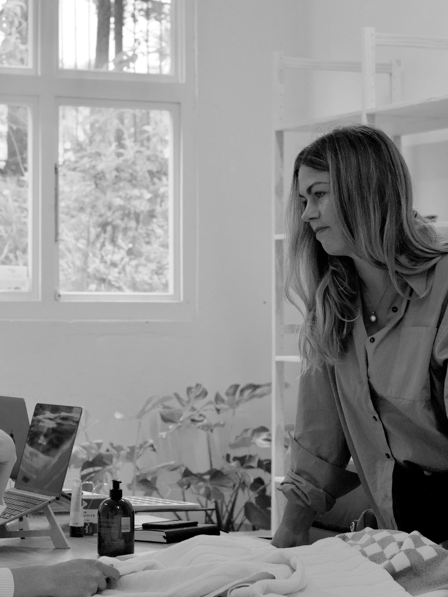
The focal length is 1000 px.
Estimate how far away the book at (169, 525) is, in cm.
250.4
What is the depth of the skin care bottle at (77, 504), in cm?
248.0
